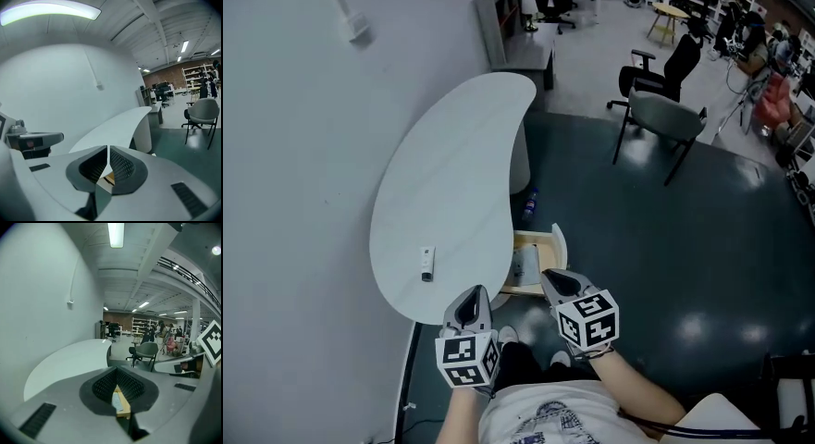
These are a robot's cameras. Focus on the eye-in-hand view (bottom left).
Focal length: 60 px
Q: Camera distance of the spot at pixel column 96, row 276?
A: 1395 mm.
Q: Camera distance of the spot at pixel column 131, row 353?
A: 2061 mm.
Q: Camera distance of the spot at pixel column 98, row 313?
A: 2055 mm.
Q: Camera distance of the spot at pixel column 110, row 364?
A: 1625 mm.
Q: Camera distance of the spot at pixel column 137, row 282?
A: 1792 mm.
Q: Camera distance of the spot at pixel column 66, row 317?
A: 732 mm.
